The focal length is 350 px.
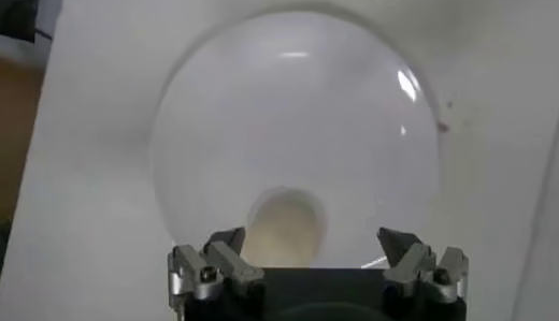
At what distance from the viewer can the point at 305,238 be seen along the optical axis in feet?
1.31

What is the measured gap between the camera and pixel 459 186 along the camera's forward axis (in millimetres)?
418

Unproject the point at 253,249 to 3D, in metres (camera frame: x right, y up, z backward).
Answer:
(-0.028, -0.097, -0.390)

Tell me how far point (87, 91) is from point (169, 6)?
4.94 inches

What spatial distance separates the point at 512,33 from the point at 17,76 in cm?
112.8

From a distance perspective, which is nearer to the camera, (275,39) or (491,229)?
(275,39)

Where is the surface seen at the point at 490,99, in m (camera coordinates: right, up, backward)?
(0.257, 0.074, -0.412)

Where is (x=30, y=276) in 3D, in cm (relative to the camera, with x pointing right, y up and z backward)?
(-26.7, -12.5, -39.2)

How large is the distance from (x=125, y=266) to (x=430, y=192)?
0.36 metres

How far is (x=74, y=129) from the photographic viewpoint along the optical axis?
382 millimetres

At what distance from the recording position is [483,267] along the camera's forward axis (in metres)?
0.43

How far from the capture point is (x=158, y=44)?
1.252 ft

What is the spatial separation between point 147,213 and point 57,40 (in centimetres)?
20.5

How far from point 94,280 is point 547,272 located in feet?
1.70

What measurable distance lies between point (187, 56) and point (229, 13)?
66 mm

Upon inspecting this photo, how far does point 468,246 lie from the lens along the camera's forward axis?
42.5cm

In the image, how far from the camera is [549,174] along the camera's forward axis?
1.382 ft

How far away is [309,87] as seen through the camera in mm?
391

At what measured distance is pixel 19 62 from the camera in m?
0.94
